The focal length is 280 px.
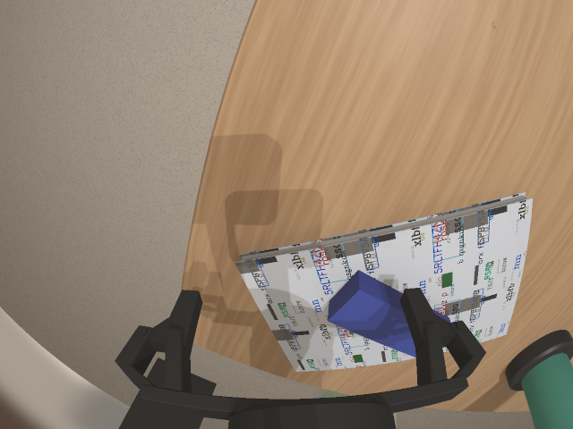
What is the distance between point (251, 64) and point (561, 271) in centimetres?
26.7

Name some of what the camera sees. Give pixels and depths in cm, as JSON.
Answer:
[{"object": "book", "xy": [399, 256], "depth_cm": 14.9}, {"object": "block", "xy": [373, 313], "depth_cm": 15.0}]

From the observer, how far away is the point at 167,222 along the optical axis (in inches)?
43.17

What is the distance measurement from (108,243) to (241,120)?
143.8 cm

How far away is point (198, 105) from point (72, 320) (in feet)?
7.641

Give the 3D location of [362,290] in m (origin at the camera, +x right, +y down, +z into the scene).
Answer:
(0.041, 0.041, 0.144)

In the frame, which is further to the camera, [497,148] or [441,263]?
[441,263]

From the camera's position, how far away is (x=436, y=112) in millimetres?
119

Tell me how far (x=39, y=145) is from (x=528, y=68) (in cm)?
175.9

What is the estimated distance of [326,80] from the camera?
0.123 m

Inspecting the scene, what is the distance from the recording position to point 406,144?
0.130 meters

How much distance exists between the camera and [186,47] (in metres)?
0.757

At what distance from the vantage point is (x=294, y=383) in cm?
153.5

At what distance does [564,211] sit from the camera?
122mm

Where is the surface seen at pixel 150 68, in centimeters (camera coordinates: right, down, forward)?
(-47.6, -51.3, 80.3)

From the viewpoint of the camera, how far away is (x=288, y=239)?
0.169 m

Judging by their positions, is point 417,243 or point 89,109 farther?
point 89,109
